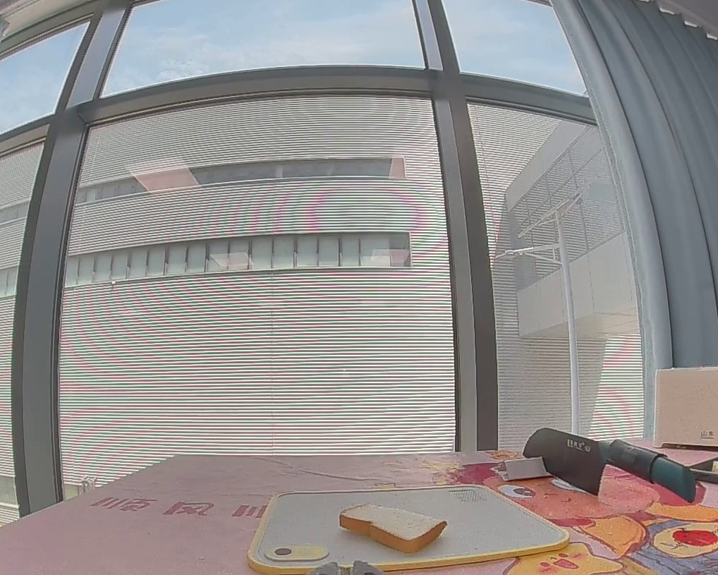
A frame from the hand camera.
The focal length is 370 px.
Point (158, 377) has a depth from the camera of 105.7 cm.
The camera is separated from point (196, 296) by 112.8 cm.
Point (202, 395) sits 104.4 cm from the camera.
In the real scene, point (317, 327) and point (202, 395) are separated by 41.5 cm, point to point.
